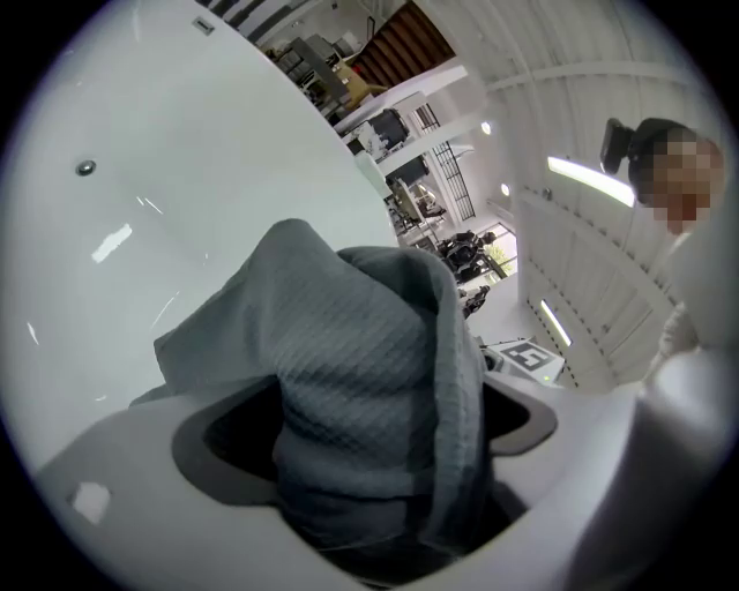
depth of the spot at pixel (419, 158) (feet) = 8
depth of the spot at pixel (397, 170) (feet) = 8
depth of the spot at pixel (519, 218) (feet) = 9
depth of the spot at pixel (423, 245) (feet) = 10
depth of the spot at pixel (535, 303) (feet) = 13
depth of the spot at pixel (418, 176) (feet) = 8
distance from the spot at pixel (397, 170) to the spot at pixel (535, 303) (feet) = 17
